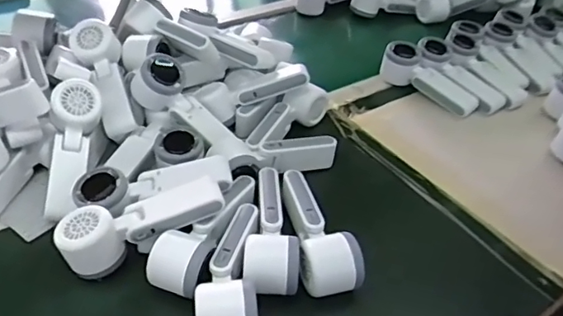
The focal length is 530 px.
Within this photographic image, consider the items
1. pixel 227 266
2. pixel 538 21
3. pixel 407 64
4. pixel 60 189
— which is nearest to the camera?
pixel 227 266

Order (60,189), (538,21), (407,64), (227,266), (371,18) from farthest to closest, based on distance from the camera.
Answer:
(371,18)
(538,21)
(407,64)
(60,189)
(227,266)

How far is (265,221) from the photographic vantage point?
1.850ft

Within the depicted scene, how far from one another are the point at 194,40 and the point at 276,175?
9.16 inches

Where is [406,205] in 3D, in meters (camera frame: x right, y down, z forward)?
(0.164, 0.062, 0.693)

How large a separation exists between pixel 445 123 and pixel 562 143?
0.16m

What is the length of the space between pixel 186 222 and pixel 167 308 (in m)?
0.09

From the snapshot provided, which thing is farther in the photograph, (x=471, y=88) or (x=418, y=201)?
(x=471, y=88)

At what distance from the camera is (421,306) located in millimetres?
644

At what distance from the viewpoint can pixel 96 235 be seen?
1.680 ft

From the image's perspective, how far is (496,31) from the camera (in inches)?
36.22

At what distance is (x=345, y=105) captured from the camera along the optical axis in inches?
32.08

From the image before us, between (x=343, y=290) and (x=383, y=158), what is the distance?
25.8 cm

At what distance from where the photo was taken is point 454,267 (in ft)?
2.04

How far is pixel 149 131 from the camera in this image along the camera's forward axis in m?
0.68

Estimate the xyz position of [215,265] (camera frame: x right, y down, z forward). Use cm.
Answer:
(-6.3, 10.4, 51.1)

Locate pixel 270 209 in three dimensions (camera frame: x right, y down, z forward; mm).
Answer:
(-12, 56, 572)

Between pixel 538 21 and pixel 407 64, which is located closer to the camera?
pixel 407 64

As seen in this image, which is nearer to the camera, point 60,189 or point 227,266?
point 227,266

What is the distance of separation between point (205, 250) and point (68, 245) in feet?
0.43

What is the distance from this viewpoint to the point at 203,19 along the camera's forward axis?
0.77 meters

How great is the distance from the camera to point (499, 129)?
2.537ft

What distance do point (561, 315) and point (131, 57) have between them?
0.81 m
